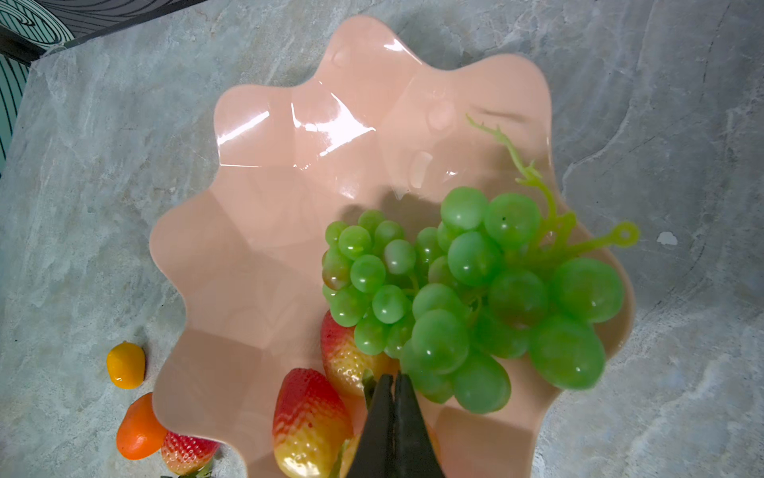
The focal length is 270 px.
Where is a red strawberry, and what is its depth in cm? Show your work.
Position in the image: (187, 452)
Edge pixels: (161, 450), (210, 461)
Apparent span = √((210 − 161)² + (461 − 450)²) = 50 px
True span ≈ 3.6 cm
Depth = focal length × true span / apparent span = 270 × 3.6 / 50 = 19.4 cm
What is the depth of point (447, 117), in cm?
15.4
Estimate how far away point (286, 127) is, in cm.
19.6
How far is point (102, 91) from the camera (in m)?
0.346
